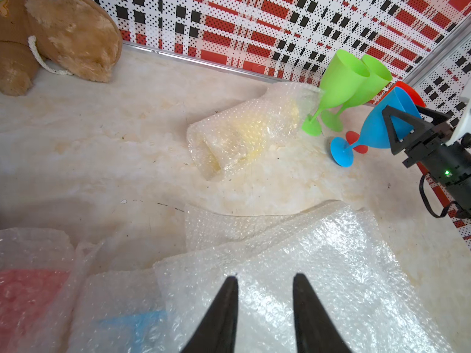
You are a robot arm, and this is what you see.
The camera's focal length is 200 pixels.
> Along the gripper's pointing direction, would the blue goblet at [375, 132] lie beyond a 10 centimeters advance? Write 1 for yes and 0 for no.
1
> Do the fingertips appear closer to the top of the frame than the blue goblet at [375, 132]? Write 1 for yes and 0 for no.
0
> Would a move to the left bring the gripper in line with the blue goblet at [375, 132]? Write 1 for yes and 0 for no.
0
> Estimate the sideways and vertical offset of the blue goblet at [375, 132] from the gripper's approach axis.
22.2 centimeters to the right; 3.1 centimeters down
